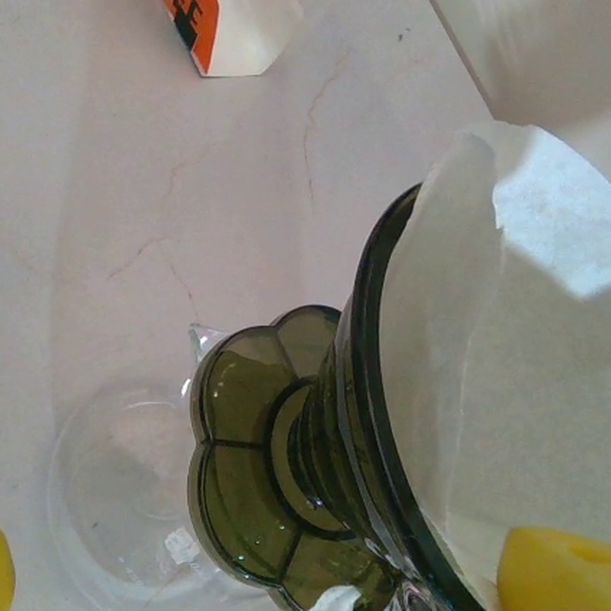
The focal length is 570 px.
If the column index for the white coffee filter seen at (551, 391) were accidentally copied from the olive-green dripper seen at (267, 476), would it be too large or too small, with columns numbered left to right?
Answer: too small
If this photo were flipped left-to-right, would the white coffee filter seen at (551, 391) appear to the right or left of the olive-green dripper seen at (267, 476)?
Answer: left
